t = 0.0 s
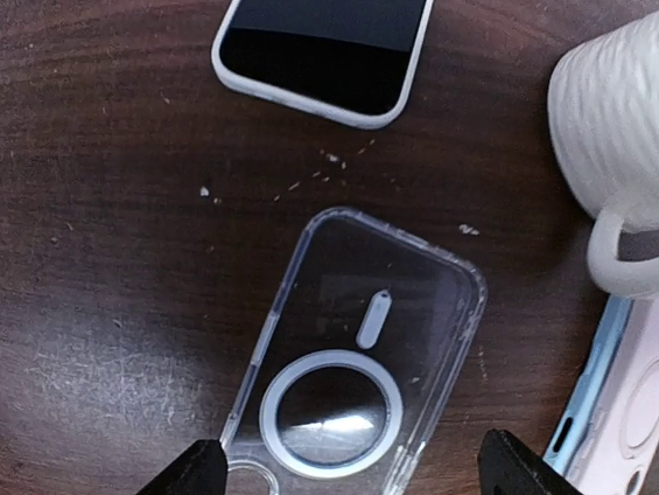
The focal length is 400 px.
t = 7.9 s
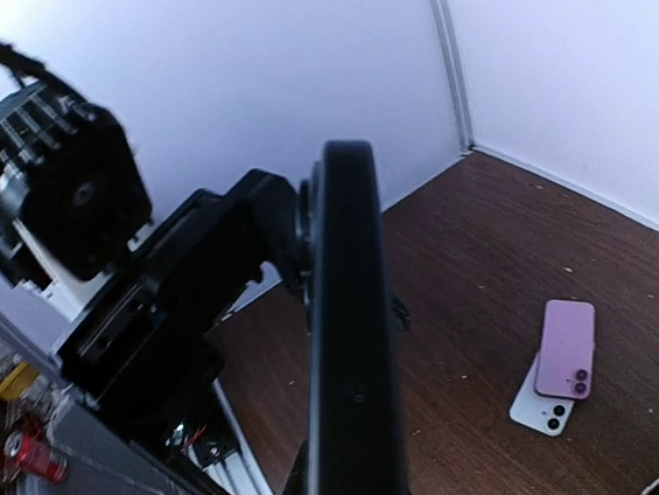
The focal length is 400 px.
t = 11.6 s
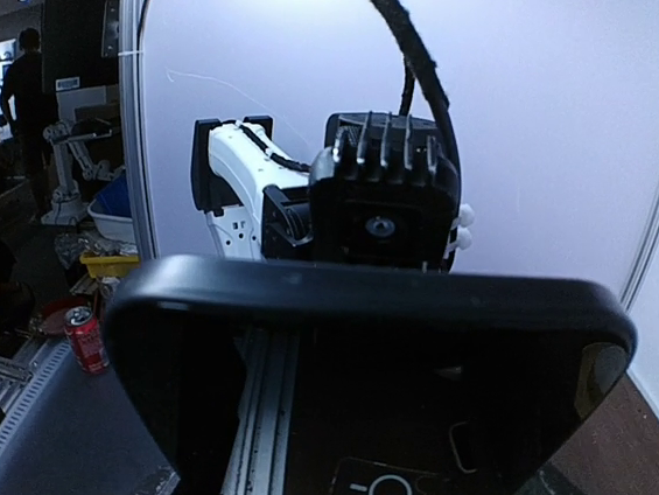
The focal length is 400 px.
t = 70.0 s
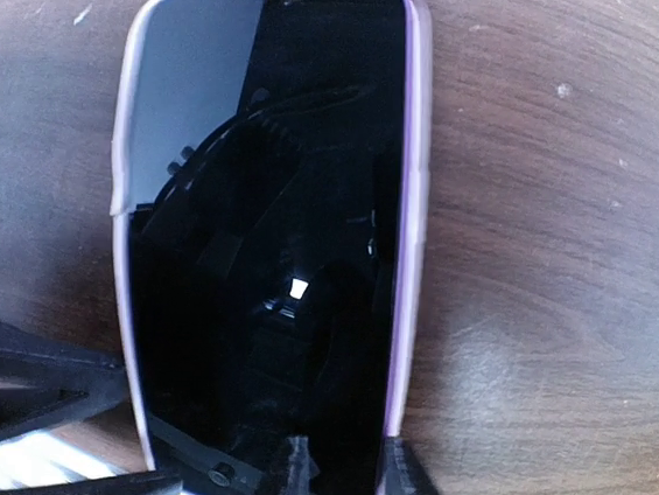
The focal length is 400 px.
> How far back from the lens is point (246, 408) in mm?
96
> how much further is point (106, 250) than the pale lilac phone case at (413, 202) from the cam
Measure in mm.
22
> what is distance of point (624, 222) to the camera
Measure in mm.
93
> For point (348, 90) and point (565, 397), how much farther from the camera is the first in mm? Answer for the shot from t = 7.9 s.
298
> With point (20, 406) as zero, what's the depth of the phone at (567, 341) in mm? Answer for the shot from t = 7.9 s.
-234
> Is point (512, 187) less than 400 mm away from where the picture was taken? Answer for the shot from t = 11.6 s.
no
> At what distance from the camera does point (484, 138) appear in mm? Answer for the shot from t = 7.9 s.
827
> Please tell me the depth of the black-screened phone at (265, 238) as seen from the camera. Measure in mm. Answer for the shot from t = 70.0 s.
90
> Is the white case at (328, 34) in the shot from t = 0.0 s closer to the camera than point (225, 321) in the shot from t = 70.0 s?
no
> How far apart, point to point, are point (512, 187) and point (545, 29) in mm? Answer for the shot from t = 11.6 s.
278
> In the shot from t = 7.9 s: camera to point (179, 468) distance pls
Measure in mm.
132
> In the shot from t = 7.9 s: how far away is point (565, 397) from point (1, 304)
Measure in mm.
858
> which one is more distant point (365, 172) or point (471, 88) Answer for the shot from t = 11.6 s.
point (471, 88)
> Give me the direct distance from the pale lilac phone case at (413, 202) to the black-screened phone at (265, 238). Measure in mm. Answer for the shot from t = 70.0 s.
34
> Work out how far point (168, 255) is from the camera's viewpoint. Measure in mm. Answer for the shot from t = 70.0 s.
93
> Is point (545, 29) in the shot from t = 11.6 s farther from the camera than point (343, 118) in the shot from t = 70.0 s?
yes
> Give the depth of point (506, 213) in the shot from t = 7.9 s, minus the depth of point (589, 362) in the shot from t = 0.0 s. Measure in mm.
498
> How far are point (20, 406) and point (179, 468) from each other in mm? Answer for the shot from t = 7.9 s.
891
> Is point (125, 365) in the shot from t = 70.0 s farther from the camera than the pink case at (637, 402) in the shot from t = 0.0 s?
no
